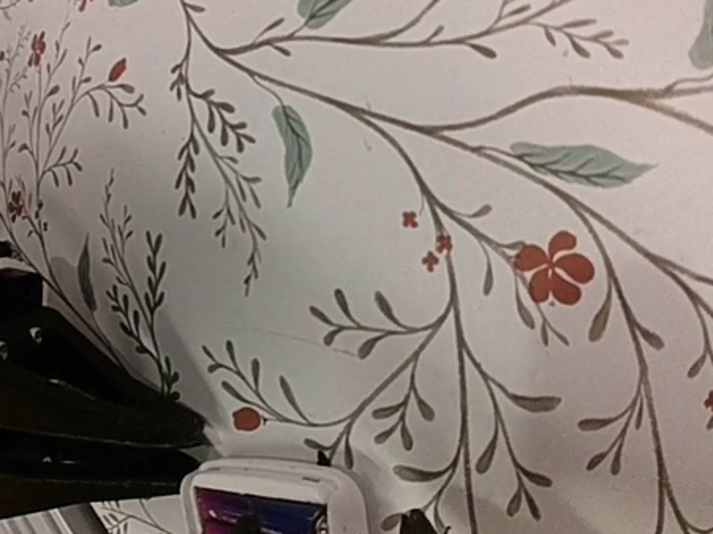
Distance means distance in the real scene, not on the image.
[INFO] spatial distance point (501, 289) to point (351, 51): 6.8 cm
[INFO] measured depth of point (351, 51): 12.7 cm
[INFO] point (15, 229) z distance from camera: 22.0 cm
